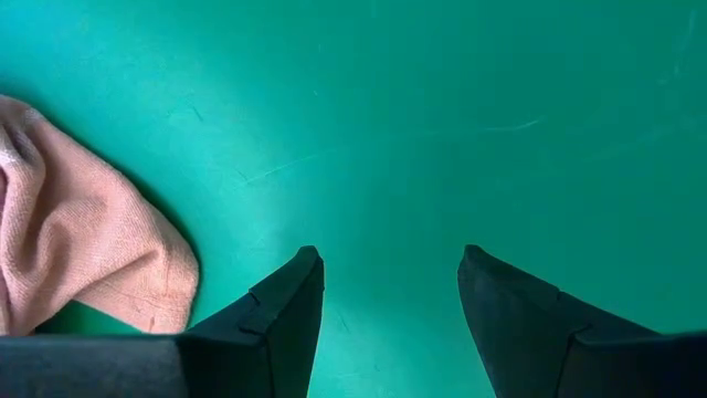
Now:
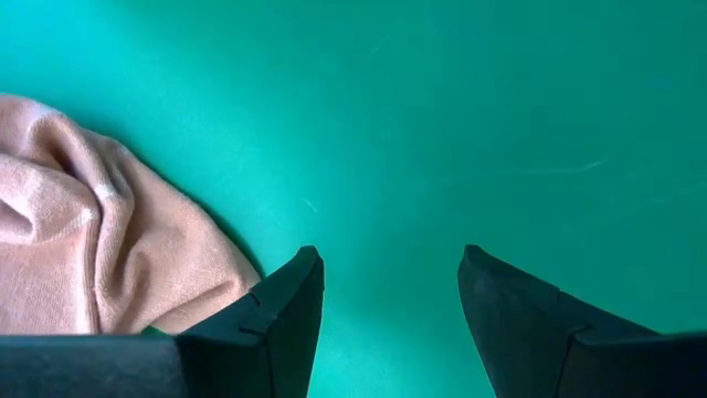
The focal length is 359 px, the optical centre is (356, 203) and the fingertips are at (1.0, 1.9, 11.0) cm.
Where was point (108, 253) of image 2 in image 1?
[14, 225]
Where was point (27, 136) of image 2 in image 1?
out of view
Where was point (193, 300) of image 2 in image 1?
[117, 271]
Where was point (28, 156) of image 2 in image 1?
out of view
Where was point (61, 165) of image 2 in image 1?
out of view
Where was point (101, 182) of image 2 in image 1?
[0, 148]
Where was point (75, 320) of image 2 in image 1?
out of view
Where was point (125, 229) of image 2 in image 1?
[34, 199]
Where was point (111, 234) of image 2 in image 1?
[16, 205]
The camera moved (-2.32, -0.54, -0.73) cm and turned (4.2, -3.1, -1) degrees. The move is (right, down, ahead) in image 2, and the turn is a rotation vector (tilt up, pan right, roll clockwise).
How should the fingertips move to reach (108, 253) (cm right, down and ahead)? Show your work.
In image 1: (14, 225)
Lens distortion: small
Without the rotation = (14, 225) rotated by (-4.2, 3.1, 1) degrees = (47, 244)
Parallax in x = 47 - 108 = -61 px
Pixels from centre = 47 - 356 = -309 px
Depth = (focal length × move right - pixels from centre × move ahead) / parallax = (359 × (-2.32) - (-309) × (-0.73)) / (-61) = (-832.88 - 225.57) / (-61) = -1058.45 / (-61) = 17.4 cm
Right of the camera ≈ -12.2 cm
Down from the camera ≈ 2.5 cm
Offset = (right, down, depth) - fingertips = (-12.2, 2.5, 17.4) - (1.0, 1.9, 11.0) = (-13.2, 0.6, 6.4) cm
If I closed now, would that point be between the fingertips? no
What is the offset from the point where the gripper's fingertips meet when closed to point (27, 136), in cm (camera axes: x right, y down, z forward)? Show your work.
In image 1: out of view, so can't triangulate
Depth by eye ≈ 18.0 cm
Right of the camera ≈ -16.8 cm
Down from the camera ≈ -3.4 cm
Offset = (right, down, depth) - fingertips = (-16.8, -3.4, 18.0) - (1.0, 1.9, 11.0) = (-17.8, -5.3, 7.0) cm
If I closed now, would that point be between the fingertips? no
